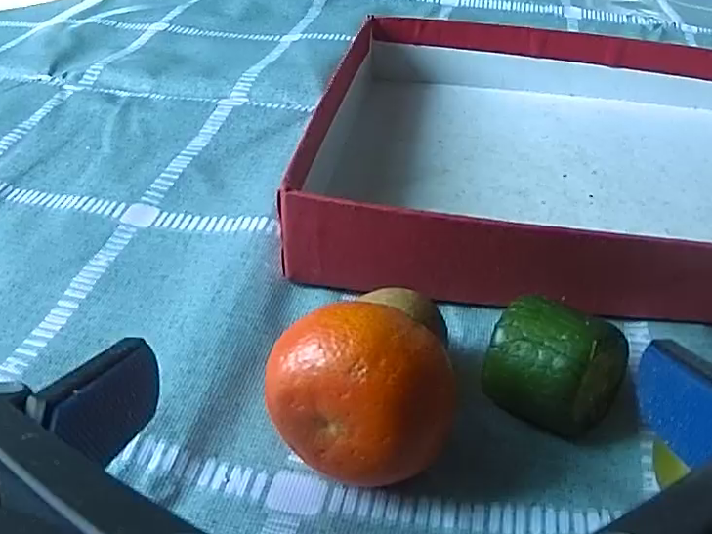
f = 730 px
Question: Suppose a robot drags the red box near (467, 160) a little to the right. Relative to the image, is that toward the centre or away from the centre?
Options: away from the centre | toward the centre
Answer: away from the centre

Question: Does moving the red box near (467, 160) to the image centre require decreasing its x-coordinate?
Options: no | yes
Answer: yes

